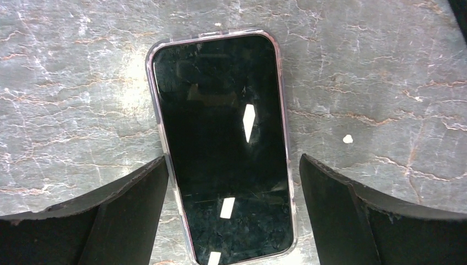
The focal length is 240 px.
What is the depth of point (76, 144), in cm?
14.3
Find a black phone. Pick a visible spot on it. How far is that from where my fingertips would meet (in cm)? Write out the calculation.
Where the fingertips would meet: at (234, 163), depth ≈ 14.9 cm
Black phone: at (223, 143), depth ≈ 14.2 cm
Forward = object depth − fingertip depth = 14.2 − 14.9 = -0.7 cm
Right of the fingertips ≈ -0.7 cm
Down from the fingertips ≈ -1.2 cm
Straight-line distance = √(forward² + right² + down²) = √((-0.7)² + (-0.7)² + (-1.2)²) = 1.6 cm
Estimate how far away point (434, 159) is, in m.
0.174
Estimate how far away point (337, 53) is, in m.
0.147
